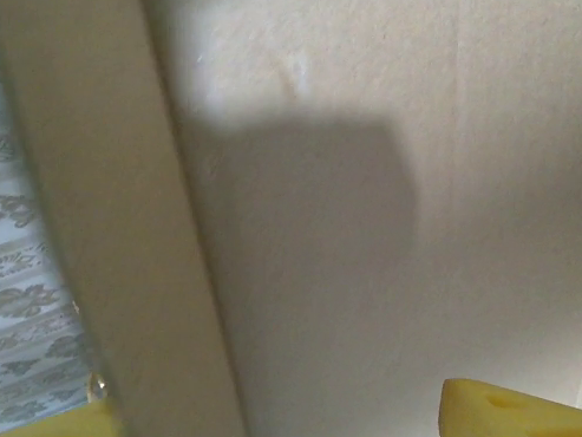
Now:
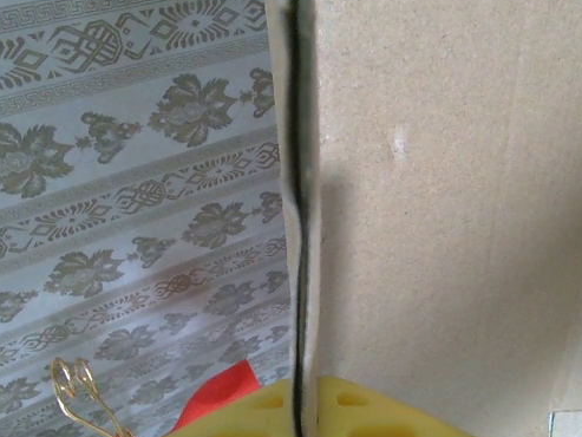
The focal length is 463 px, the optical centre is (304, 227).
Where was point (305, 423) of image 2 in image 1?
on the gripper
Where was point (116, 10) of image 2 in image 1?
out of view
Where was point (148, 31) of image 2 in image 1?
out of view
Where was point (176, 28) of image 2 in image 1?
out of view
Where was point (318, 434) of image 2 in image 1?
on the gripper
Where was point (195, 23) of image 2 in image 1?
out of view
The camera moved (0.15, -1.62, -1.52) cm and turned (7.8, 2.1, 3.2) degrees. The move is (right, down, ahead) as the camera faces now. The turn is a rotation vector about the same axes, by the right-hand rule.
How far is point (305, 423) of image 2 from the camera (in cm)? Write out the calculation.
Match in image 1: it moves with the camera, so can't triangulate
Depth by eye ≈ 7.0 cm
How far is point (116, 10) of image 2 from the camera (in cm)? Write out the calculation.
Match in image 1: out of view, so can't triangulate
Depth by eye ≈ 29.8 cm
